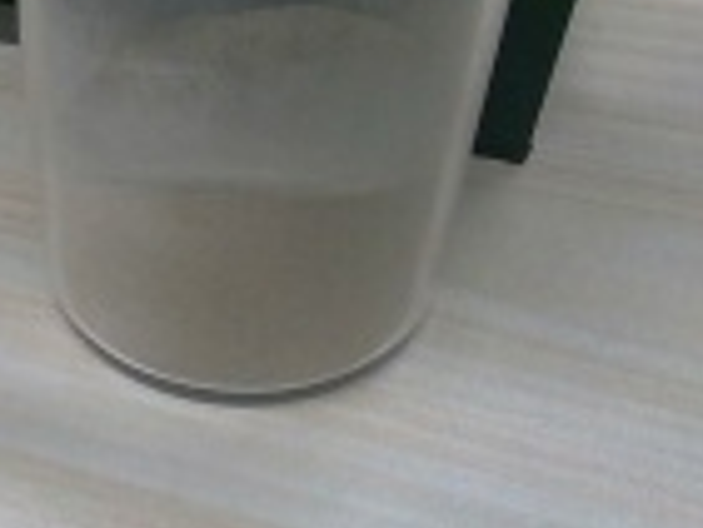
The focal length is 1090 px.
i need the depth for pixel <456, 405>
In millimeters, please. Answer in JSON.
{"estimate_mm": 184}
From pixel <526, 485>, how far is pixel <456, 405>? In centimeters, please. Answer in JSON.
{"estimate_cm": 1.7}
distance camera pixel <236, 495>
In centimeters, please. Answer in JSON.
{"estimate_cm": 16.4}
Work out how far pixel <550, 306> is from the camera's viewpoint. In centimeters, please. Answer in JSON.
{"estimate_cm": 20.5}
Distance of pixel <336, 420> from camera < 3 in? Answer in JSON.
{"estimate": false}
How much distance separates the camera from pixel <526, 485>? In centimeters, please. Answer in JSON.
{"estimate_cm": 17.5}
